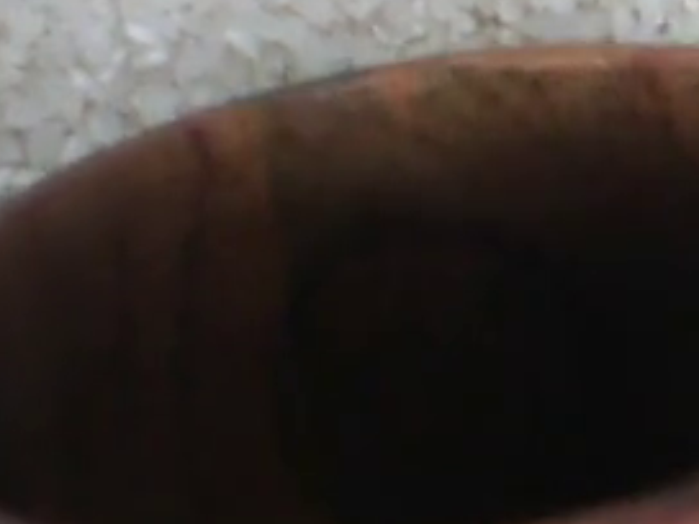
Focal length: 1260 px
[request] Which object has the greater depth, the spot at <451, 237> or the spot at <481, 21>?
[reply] the spot at <481, 21>
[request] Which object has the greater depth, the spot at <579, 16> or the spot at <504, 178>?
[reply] the spot at <579, 16>
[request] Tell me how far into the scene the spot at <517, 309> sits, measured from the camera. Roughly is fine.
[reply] around 0.11 m
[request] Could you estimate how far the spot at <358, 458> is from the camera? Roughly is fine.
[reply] around 0.10 m
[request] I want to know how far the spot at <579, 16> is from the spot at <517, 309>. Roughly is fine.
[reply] around 0.04 m
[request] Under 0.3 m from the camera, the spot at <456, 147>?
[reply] yes
